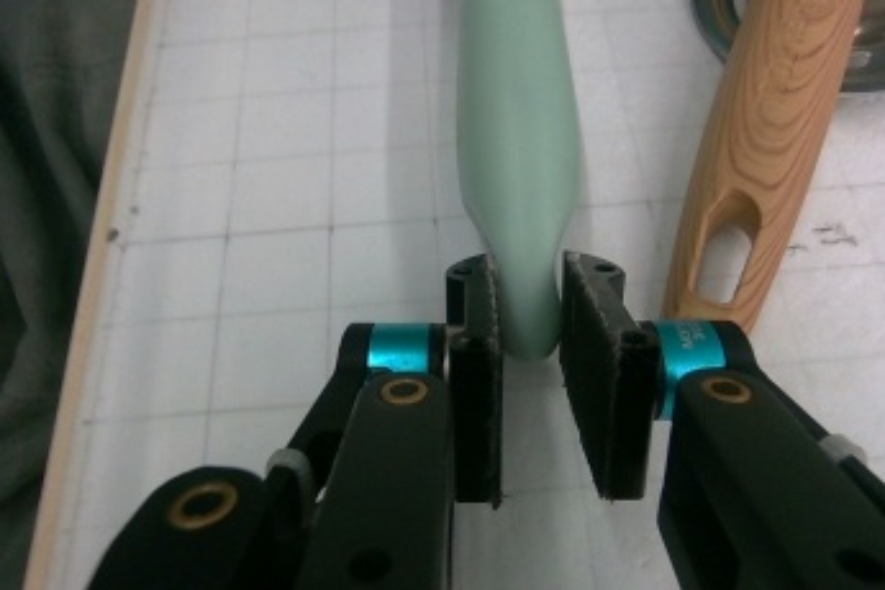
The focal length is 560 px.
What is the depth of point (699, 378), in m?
0.069
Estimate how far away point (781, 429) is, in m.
0.060
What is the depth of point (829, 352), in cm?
11.1
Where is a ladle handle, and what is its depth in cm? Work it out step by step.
Pixel: (773, 109)
Endpoints: (706, 125), (815, 162)
Span in pixels = sqrt((815 - 706)^2 + (162 - 125)^2) = 115 px
Real span ≈ 2.2 cm
Distance from the camera = focal length * real span / span in pixels = 560 * 2.2 / 115 = 10.7 cm
